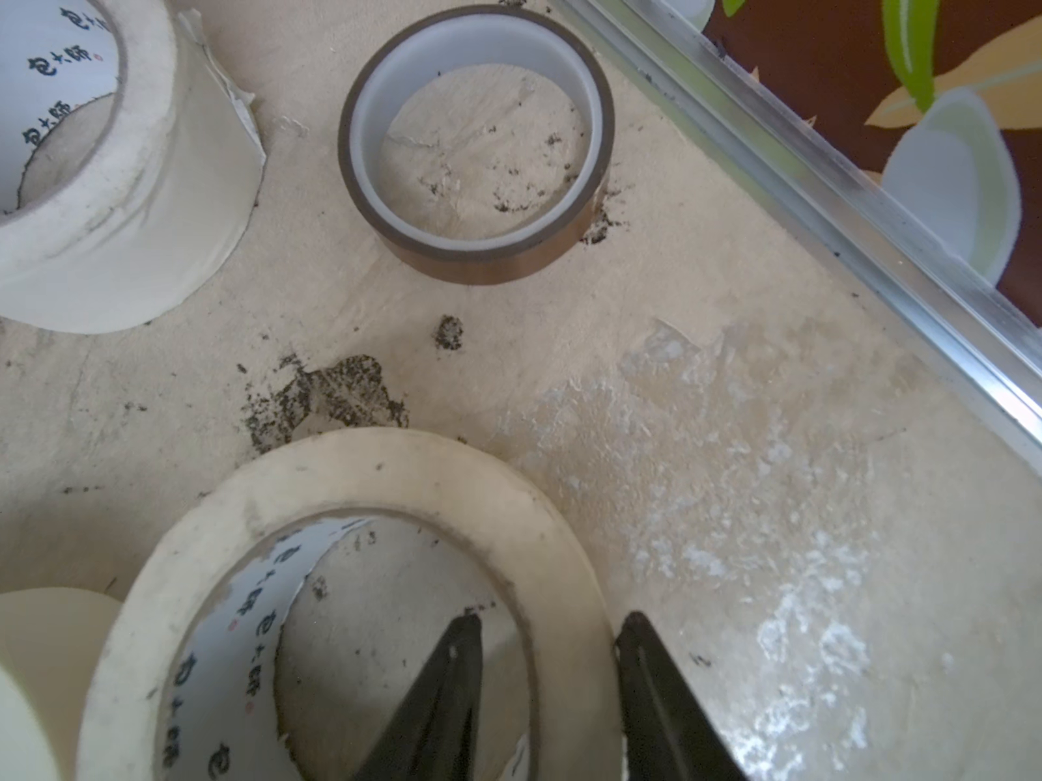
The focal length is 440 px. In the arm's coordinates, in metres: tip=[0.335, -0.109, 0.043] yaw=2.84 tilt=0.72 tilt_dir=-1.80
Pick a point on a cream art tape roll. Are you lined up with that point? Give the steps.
Cream art tape roll: at (84, 218)
Spot straight below the gripper: (546, 640)
Error right in the image ≈ -0.129 m
Error up in the image ≈ 0.098 m
Image right, in the arm's axes = (cos(yaw), sin(yaw)) = (cos(2.84), sin(2.84)) = (-0.955, 0.297)
Image up, in the arm's axes = (-sin(yaw), cos(yaw)) = (-0.297, -0.955)
Move = error right × image right + error up × image up = -0.129 × (-0.955, 0.297) + 0.098 × (-0.297, -0.955) = (0.094, -0.132) m
Target = tip + move = (0.335, -0.109) + (0.094, -0.132) = (0.429, -0.241) m
Distance to move = √(0.094² + (-0.132)²) = 0.162 m
Lined up (within 0.02 m)? 0.162 ≥ 0.02, so no
